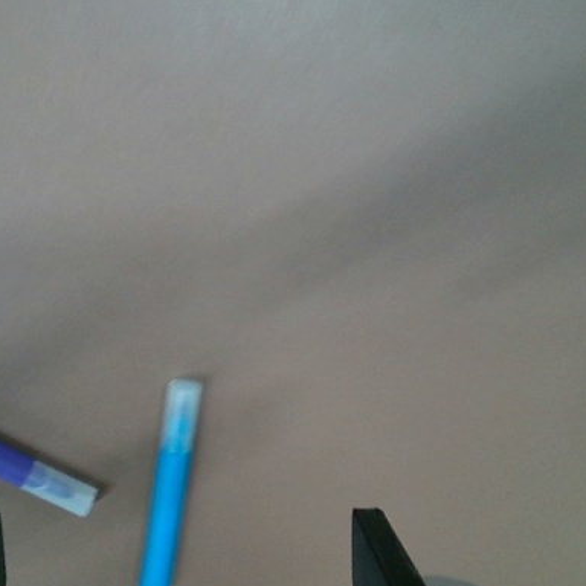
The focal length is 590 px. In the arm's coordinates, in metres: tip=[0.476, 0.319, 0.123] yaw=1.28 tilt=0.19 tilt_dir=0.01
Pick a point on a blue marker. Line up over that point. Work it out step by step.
Blue marker: at (180, 411)
Where the gripper would land: (177, 352)
Offset right in the picture ≈ 0.000 m
Offset up in the picture ≈ -0.028 m
Picture right, in the arm's axes = (cos(yaw), sin(yaw)) = (cos(1.28), sin(1.28)) = (0.287, 0.958)
Picture up, in the arm's axes = (-sin(yaw), cos(yaw)) = (-0.958, 0.287)
Move = offset right · picture right + offset up · picture up = 0.000 · (0.287, 0.958) + (-0.028) · (-0.958, 0.287) = (0.027, -0.008) m
Goal = tip + move = (0.476, 0.319) + (0.027, -0.008) = (0.503, 0.311) m
Distance to move = √(0.027² + (-0.008)²) = 0.028 m
Lined up before moving (within 0.02 m)? 0.028 ≥ 0.02, so no
